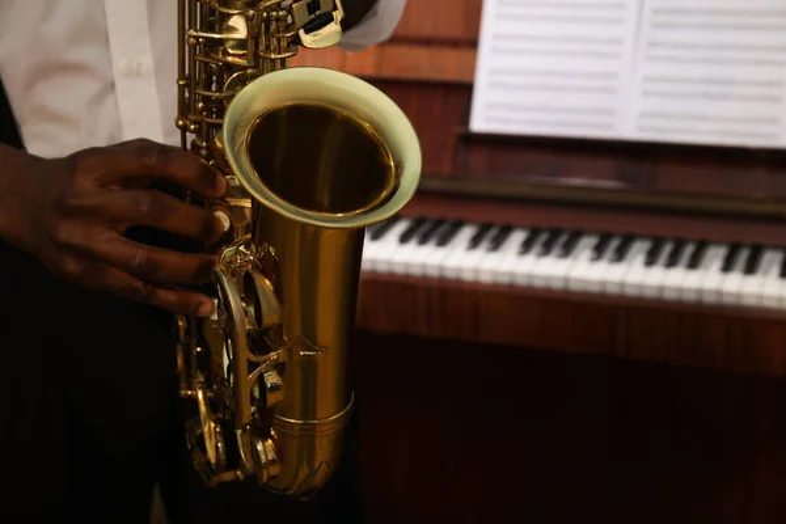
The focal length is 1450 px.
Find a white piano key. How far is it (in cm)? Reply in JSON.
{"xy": [677, 275], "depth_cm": 205.1}
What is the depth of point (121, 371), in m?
1.921
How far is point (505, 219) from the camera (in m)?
2.265
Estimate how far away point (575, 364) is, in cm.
236.0
